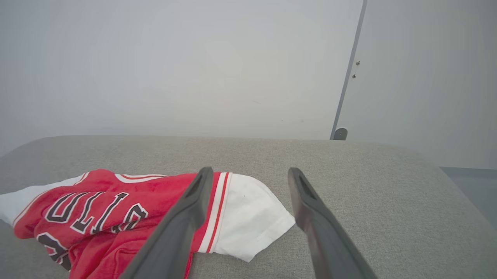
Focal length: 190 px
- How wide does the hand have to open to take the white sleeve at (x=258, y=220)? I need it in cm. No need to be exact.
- 9 cm
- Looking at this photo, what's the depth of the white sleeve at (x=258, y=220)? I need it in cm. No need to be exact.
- 25 cm
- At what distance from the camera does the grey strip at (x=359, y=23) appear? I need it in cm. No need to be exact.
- 46 cm
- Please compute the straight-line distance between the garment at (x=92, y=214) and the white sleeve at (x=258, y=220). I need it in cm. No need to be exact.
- 20 cm
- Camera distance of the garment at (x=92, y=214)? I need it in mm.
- 220 mm
